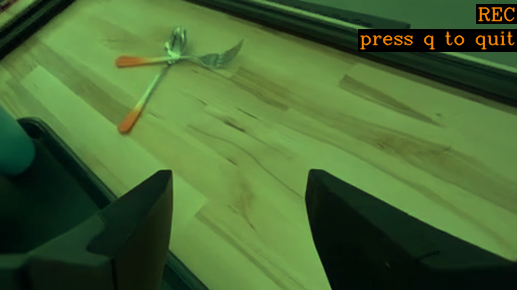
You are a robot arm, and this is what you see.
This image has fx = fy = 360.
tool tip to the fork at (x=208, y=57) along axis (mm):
378
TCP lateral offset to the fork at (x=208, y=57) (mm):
left 9
